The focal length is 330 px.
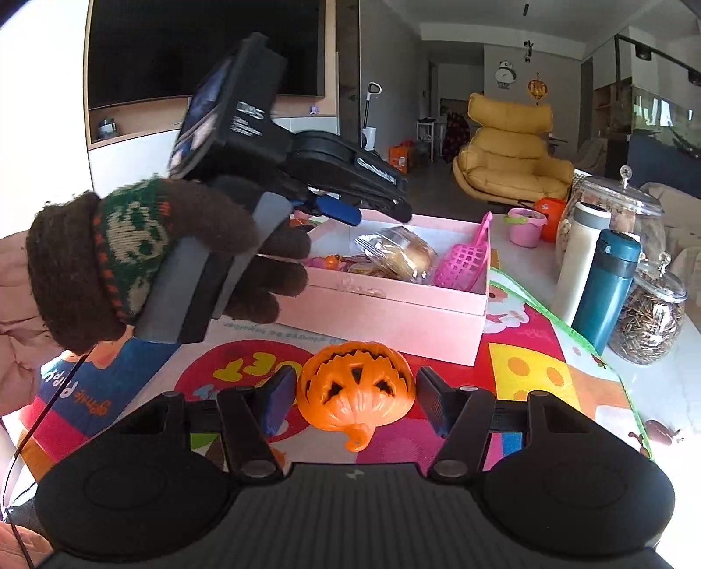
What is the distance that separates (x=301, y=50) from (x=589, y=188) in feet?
6.013

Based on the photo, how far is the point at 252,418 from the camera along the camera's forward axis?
7.5 centimetres

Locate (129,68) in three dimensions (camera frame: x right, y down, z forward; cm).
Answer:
(-80.8, -80.9, 74.0)

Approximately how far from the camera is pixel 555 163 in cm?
161.1

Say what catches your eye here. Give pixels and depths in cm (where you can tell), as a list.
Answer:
- box (386, 302): 26.2 cm
- pumpkin (356, 391): 11.5 cm
- scoop (462, 263): 29.5 cm
- glove (145, 258)

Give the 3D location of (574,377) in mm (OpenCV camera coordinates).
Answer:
(219, 83, 266)

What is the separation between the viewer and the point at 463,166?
1.682 metres

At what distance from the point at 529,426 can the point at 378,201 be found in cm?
19.3

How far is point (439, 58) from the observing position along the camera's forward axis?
4621 mm

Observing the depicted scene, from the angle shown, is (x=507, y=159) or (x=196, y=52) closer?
(x=196, y=52)

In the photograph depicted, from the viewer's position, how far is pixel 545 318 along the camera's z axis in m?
0.340

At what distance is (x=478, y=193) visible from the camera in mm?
1671

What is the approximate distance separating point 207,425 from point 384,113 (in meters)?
4.192

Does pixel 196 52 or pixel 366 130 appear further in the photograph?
pixel 366 130

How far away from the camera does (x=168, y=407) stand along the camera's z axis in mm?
73

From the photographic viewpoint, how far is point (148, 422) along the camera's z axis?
2.70 inches

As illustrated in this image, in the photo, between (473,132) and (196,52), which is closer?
(196,52)

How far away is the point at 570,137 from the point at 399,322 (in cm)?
537.8
